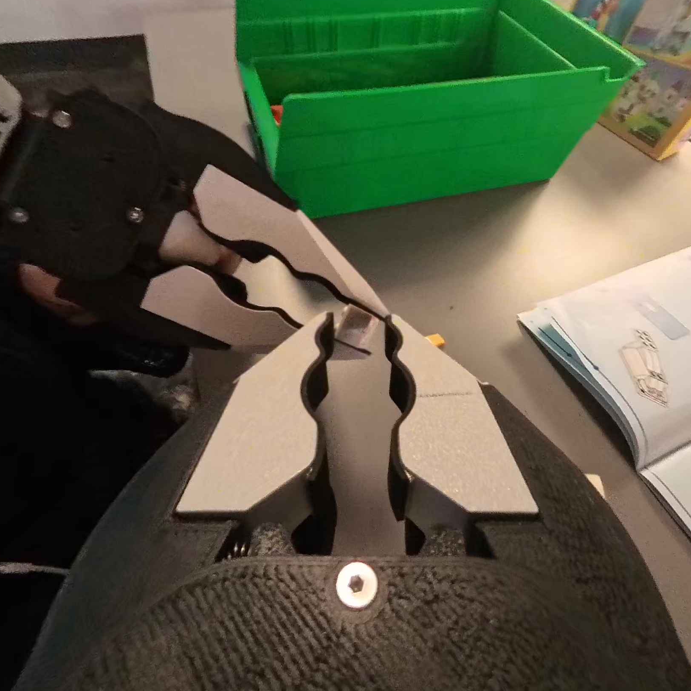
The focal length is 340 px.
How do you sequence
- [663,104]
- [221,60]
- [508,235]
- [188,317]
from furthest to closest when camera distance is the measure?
[221,60]
[663,104]
[508,235]
[188,317]

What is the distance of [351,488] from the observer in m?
0.194

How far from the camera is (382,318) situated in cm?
16.1

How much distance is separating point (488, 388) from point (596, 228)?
31.7cm

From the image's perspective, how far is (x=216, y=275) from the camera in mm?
151

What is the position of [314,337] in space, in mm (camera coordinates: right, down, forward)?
(-10, -3, 116)

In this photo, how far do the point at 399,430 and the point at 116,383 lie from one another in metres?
0.252

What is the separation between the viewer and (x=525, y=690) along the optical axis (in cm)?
3.9

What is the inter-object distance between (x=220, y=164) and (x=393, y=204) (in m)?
0.203

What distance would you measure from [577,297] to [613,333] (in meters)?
0.036

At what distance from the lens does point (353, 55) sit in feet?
1.217

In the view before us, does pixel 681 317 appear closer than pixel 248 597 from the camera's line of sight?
No

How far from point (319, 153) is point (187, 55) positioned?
0.371m

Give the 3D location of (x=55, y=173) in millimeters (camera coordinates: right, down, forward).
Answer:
(-111, -66, 138)

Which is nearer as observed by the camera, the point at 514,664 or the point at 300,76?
the point at 514,664

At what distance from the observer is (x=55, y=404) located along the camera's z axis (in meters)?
0.198

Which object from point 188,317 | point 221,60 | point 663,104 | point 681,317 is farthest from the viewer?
point 221,60

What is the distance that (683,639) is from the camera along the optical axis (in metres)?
0.159

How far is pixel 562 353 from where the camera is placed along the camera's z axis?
22.9 centimetres

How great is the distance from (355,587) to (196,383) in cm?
20.6

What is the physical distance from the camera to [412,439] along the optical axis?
78 millimetres

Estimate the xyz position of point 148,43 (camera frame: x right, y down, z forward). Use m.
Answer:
(-0.261, -0.404, 0.472)

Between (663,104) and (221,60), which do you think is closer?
(663,104)
